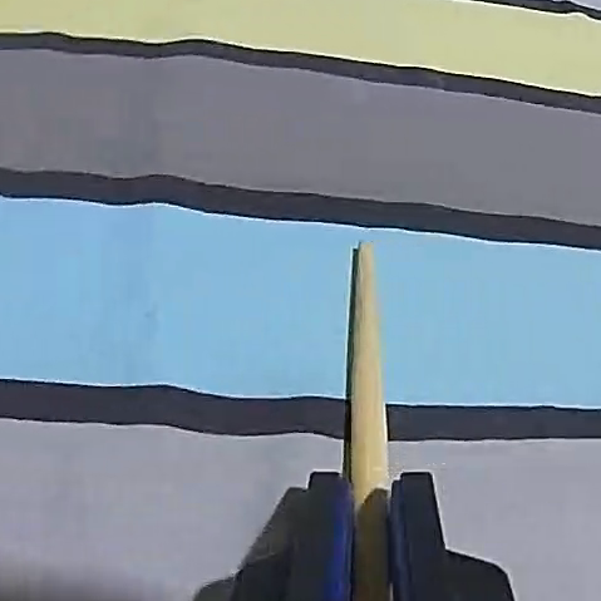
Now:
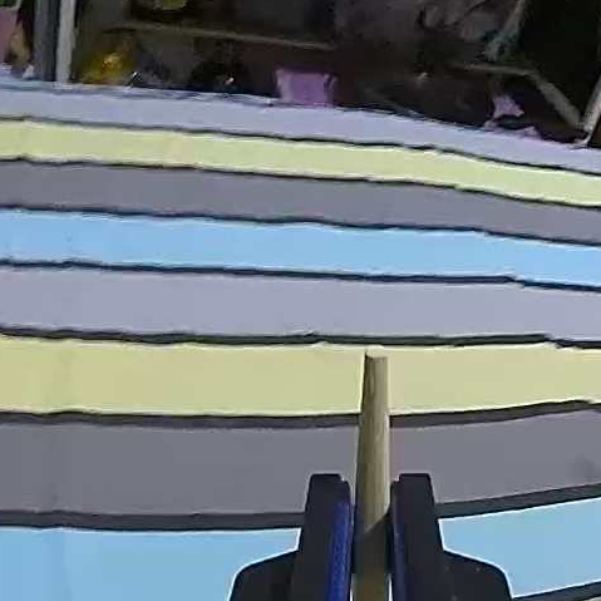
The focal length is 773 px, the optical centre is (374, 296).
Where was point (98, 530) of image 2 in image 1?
[224, 211]
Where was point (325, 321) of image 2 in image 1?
out of view
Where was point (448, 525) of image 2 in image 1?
out of view
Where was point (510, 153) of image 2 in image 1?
out of view
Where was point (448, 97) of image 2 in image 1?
out of view
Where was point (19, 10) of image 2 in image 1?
out of view
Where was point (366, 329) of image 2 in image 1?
out of view
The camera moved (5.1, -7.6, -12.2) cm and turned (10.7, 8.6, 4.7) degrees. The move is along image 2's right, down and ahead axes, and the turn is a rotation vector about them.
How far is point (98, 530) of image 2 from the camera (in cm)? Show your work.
In image 1: (224, 211)
Lens distortion: too large to triangulate
Depth by eye ≈ 27.8 cm
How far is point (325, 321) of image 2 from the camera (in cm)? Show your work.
In image 1: out of view, so can't triangulate
Depth by eye ≈ 40.3 cm
